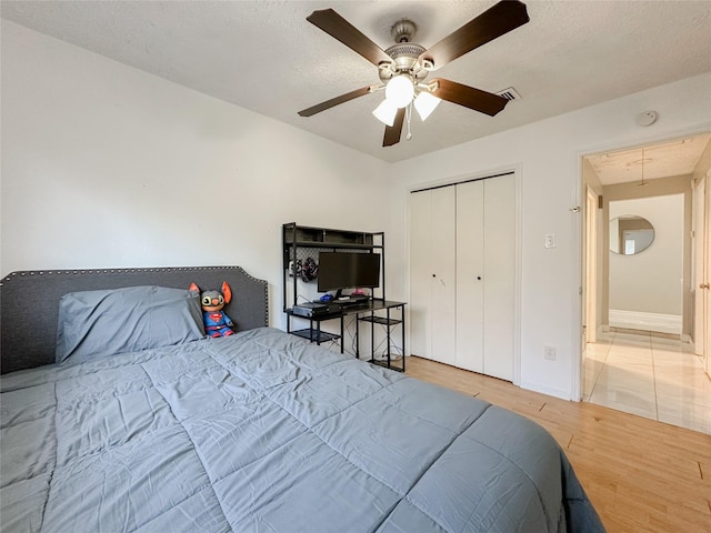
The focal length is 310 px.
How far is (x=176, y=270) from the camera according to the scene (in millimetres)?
2197

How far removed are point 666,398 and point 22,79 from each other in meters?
5.19

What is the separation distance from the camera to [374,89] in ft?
5.43

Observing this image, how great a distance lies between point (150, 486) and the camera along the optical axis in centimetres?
72

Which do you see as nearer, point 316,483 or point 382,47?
point 316,483

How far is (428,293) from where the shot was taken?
380 cm

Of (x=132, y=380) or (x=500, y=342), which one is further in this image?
(x=500, y=342)

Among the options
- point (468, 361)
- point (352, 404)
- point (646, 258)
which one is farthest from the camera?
point (646, 258)

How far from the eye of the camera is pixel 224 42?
1.84 m

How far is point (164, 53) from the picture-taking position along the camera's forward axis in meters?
1.94

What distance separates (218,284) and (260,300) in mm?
381

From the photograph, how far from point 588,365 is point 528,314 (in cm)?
148

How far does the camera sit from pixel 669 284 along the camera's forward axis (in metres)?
5.43

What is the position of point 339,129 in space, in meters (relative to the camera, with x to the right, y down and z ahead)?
(-0.16, -1.35, 3.03)

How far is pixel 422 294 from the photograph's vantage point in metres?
3.86

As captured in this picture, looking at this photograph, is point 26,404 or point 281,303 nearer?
point 26,404

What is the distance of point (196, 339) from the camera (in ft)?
6.41

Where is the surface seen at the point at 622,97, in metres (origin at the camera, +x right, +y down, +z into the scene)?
(2.11, -1.34, 2.42)

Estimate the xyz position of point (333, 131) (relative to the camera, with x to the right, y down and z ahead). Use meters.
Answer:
(-0.22, -1.36, 3.09)

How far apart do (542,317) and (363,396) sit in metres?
2.36

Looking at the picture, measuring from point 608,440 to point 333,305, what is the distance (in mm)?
2228

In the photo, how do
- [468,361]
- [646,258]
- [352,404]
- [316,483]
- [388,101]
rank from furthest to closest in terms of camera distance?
[646,258], [468,361], [388,101], [352,404], [316,483]

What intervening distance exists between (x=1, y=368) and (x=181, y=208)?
130cm
